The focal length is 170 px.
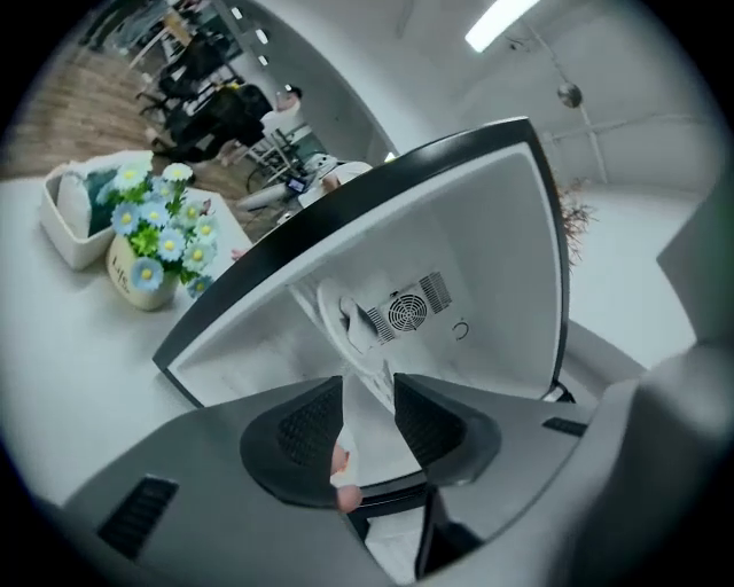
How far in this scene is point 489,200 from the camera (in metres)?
0.162

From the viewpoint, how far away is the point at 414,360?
0.392 meters

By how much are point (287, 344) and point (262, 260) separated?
287mm

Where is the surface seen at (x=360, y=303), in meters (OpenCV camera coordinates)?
(-0.017, 0.022, 0.337)

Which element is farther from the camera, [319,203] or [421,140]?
[421,140]

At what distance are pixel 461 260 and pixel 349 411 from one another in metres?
0.437

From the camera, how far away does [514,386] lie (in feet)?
0.810

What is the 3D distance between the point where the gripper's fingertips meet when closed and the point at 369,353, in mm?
89

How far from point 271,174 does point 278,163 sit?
0.290m

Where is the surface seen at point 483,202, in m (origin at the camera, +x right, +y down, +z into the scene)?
(0.137, -0.108, 0.173)

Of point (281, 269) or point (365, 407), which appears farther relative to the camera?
point (365, 407)

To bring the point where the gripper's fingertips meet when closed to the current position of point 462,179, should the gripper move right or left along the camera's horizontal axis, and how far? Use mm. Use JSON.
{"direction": "right", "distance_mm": 63}

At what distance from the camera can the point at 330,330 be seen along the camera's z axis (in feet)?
0.520

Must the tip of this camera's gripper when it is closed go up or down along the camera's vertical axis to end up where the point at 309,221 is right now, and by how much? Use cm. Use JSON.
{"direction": "up", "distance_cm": 9.5}

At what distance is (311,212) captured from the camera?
9.4 cm

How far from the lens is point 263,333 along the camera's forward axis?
0.935 ft

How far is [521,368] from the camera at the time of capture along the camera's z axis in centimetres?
25.0

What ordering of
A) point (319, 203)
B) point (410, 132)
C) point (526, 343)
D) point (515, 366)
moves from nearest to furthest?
point (319, 203)
point (526, 343)
point (515, 366)
point (410, 132)

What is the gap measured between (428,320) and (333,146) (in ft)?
13.978

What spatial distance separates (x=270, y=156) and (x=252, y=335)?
175.07 inches

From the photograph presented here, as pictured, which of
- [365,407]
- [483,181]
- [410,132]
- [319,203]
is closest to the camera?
[319,203]

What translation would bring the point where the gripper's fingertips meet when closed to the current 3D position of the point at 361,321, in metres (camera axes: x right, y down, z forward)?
(-0.017, -0.018, 0.094)

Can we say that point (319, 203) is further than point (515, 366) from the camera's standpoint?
No

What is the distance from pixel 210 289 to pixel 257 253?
4.9cm

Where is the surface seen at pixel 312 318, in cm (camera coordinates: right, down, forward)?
(-5.1, 2.3, 15.1)

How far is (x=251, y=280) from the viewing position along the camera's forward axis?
10.1cm

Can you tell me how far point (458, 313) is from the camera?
0.367 meters
